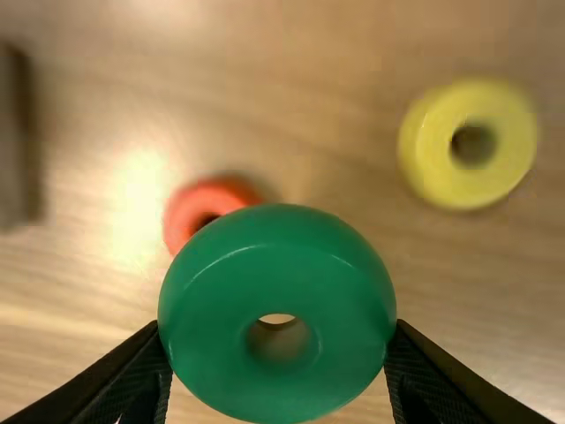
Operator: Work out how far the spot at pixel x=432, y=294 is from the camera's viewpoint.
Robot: 15 cm.
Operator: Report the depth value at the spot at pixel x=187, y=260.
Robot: 8 cm.
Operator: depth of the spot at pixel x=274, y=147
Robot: 14 cm.
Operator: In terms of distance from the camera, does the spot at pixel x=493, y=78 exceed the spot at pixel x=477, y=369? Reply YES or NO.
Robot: NO.
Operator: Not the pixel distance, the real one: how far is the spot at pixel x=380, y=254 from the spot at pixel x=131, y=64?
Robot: 13 cm.
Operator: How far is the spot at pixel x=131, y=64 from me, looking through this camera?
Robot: 14 cm.
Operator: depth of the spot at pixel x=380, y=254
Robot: 15 cm.
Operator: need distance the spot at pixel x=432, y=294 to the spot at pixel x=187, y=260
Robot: 12 cm.
